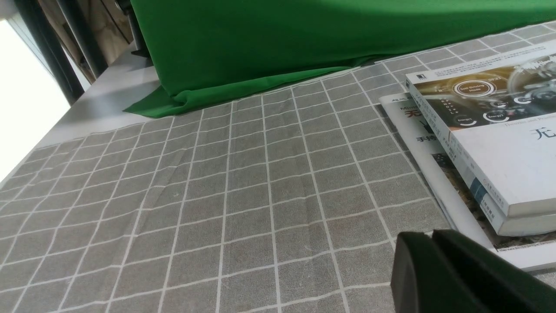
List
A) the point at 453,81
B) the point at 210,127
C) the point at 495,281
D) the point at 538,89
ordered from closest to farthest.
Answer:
1. the point at 495,281
2. the point at 538,89
3. the point at 453,81
4. the point at 210,127

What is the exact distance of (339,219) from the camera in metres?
0.346

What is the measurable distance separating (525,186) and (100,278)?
1.176ft

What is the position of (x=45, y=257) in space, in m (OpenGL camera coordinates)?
(-0.244, -0.100, -0.411)

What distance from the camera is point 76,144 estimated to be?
653mm

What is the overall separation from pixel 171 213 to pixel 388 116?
27.1 cm

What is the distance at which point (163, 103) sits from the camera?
0.697 meters

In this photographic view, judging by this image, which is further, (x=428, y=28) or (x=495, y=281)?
(x=428, y=28)

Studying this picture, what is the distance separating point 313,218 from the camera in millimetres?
356

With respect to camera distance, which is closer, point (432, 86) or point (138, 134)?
point (432, 86)

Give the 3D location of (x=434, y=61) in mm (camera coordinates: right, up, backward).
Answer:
(219, 142, -558)

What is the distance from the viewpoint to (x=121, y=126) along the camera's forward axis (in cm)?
66.4

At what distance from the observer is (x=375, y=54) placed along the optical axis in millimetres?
615

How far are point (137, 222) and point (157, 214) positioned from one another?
0.022 metres

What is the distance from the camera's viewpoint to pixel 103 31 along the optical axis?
1.176 meters

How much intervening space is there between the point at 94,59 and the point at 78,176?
0.616 metres

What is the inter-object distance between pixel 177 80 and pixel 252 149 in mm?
246

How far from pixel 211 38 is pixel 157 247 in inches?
14.07

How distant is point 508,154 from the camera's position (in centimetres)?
30.3

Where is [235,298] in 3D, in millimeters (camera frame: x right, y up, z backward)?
(-34, -106, -304)

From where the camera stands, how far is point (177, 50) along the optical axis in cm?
62.1

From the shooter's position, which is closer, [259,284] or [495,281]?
[495,281]

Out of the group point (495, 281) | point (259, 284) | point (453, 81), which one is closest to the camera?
point (495, 281)
